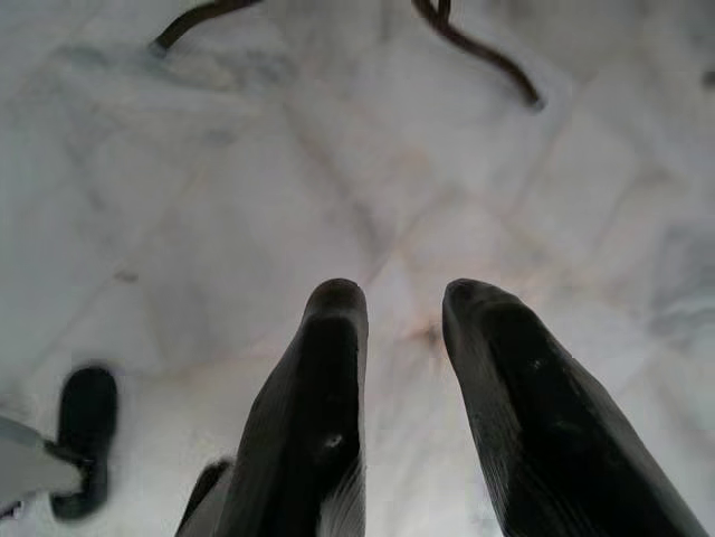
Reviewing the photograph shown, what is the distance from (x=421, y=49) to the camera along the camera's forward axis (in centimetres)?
80.1

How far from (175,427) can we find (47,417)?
17.0 cm

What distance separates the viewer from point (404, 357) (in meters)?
0.66

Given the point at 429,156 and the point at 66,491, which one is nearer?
the point at 66,491

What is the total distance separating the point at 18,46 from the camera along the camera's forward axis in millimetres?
765

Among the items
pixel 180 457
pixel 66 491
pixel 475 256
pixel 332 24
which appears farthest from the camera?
pixel 332 24

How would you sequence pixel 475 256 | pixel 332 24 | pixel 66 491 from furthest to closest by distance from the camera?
pixel 332 24
pixel 475 256
pixel 66 491

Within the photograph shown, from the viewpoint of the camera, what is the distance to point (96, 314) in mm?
644

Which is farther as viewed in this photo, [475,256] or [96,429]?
[475,256]

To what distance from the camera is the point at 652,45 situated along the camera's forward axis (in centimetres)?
82.2

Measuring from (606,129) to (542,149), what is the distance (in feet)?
0.41

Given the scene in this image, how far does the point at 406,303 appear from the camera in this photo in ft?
2.21

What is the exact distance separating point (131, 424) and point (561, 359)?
678 mm

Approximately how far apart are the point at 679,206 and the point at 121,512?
98.4 centimetres

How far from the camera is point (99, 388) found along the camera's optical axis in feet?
2.01

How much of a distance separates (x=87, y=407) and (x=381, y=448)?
0.40m

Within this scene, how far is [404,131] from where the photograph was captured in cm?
76.5

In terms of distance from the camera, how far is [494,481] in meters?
0.07

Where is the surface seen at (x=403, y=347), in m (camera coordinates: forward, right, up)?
(0.663, 0.064, -0.122)

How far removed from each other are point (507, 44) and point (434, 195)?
325 millimetres

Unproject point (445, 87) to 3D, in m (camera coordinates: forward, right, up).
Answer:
(0.789, 0.148, 0.305)

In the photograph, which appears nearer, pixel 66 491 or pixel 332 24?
pixel 66 491

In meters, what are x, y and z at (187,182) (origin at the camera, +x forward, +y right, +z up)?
(0.706, -0.270, 0.125)
